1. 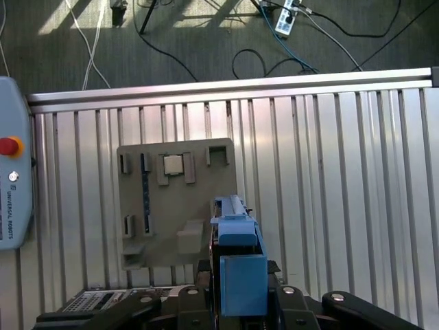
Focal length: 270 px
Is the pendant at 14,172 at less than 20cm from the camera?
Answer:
No.
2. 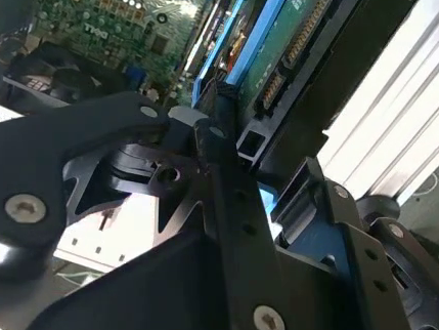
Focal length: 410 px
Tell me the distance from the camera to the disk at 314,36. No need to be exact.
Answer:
Roughly 12cm.
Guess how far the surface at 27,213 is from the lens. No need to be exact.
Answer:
Roughly 7cm.
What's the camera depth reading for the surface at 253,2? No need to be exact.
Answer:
Roughly 19cm.
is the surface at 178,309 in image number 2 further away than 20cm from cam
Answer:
No.
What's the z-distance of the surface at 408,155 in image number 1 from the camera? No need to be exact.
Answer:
Roughly 50cm.
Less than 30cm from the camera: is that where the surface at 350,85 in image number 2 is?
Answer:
Yes.
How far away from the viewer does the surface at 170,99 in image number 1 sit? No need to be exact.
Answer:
Roughly 50cm.
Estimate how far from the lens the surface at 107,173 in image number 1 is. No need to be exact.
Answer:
Roughly 49cm.
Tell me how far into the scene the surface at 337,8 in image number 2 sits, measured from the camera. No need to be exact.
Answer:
Roughly 11cm.
